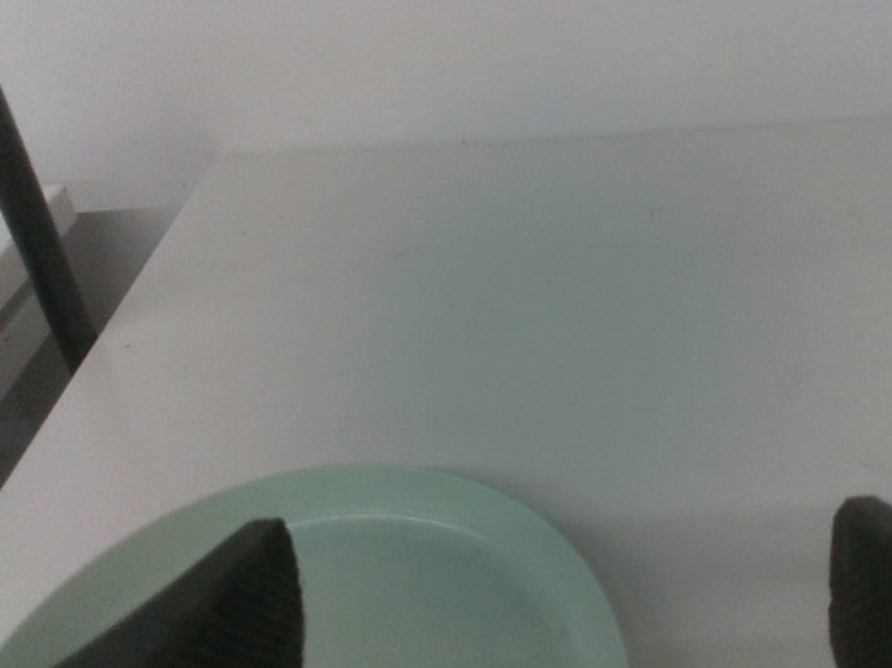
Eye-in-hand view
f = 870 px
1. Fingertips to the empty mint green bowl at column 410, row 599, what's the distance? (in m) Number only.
0.181
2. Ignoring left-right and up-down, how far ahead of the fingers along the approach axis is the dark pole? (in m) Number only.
0.283
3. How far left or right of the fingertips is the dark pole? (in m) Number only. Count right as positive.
-0.234
